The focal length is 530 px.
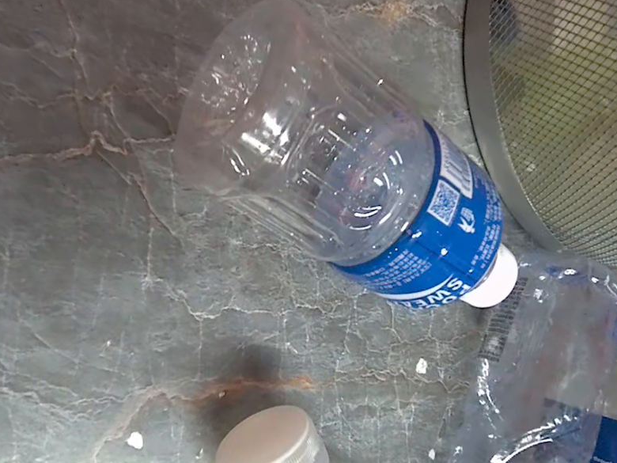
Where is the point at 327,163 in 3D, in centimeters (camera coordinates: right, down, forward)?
(0.5, -1.9, 16.4)

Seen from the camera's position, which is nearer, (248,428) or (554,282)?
(248,428)

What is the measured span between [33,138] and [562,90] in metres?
0.216

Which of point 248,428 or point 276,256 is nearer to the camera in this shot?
point 248,428

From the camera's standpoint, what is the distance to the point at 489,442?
10.18 inches

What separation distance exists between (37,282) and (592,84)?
231 millimetres

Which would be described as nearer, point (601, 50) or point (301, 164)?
point (301, 164)

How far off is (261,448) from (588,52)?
0.642 ft

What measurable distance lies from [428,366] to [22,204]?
0.658 ft

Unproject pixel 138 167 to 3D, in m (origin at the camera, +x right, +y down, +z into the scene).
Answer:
(-0.066, -0.023, 0.200)

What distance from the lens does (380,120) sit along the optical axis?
172 millimetres

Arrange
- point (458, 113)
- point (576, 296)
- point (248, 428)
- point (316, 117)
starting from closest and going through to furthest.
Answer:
point (316, 117) → point (248, 428) → point (576, 296) → point (458, 113)

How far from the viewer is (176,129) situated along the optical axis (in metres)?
0.208

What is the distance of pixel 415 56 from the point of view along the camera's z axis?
266 mm

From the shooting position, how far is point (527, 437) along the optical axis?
0.814 feet

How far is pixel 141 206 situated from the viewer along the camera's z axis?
0.201 meters

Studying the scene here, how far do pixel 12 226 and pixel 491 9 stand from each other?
23.0 centimetres

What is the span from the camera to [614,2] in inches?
8.72

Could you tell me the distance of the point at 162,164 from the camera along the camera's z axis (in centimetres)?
20.5

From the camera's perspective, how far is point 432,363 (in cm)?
27.5

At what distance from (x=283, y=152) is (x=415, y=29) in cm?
14.3

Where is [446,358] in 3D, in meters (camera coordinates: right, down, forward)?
(0.069, 0.062, 0.281)

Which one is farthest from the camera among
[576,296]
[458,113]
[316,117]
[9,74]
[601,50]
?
[458,113]
